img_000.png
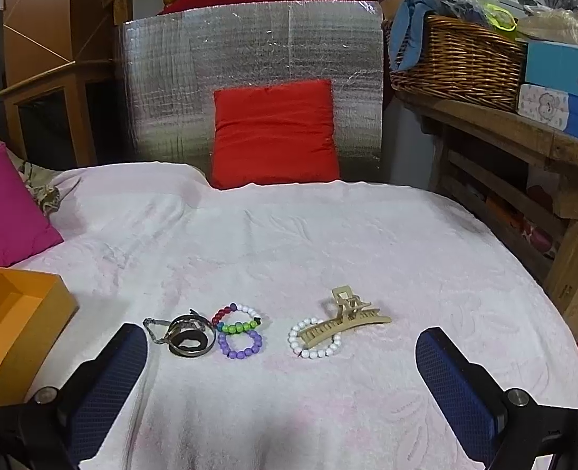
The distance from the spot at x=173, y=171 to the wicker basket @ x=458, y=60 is 31.6 in.
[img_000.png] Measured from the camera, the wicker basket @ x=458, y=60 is 24.8 in away.
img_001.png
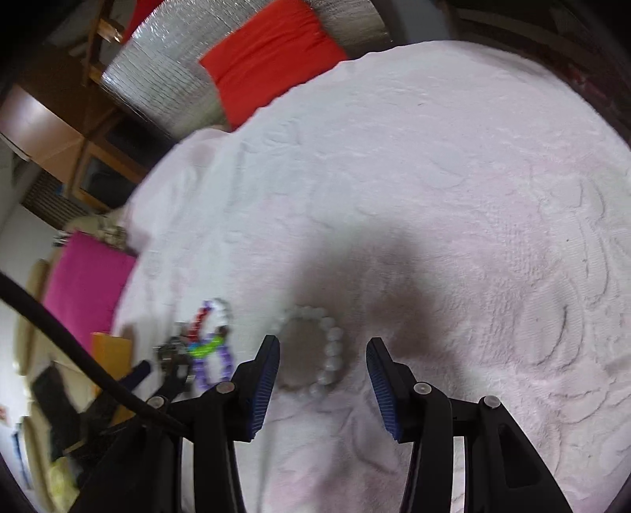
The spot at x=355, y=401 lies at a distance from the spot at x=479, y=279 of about 4.0 in.
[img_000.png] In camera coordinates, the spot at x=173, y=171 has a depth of 33.2 in.
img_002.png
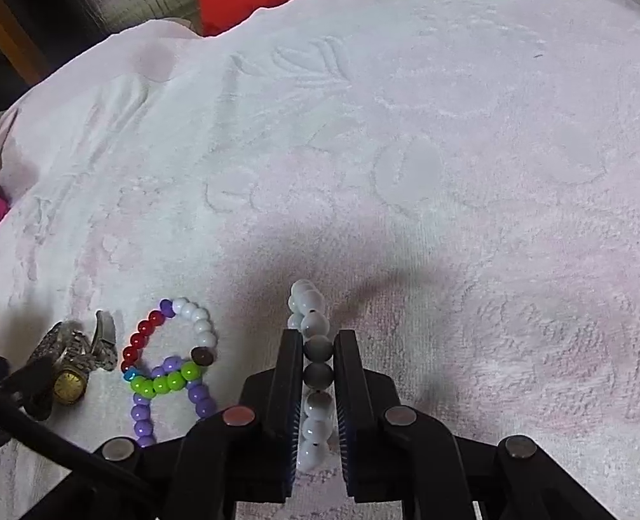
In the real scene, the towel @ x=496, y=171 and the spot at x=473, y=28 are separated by 7.0 in, point to point.
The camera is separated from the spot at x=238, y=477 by 2.7 in.
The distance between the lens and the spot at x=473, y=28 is 10.9 in.
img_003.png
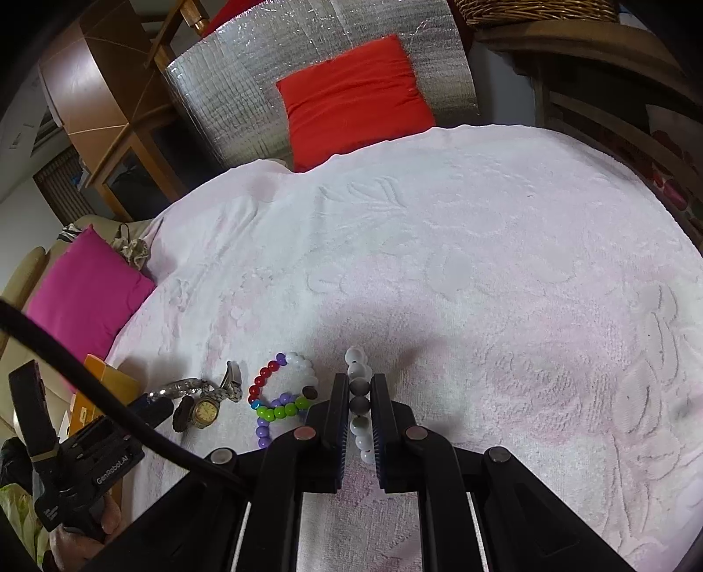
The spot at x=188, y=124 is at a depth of 27.7 in.
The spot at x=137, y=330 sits 16.0 in from the camera.
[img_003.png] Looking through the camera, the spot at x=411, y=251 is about 9.6 in away.
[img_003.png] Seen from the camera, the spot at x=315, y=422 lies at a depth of 3.5 in.
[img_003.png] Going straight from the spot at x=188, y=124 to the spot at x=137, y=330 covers 33.0 in.
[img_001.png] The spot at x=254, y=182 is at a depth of 11.1 in.
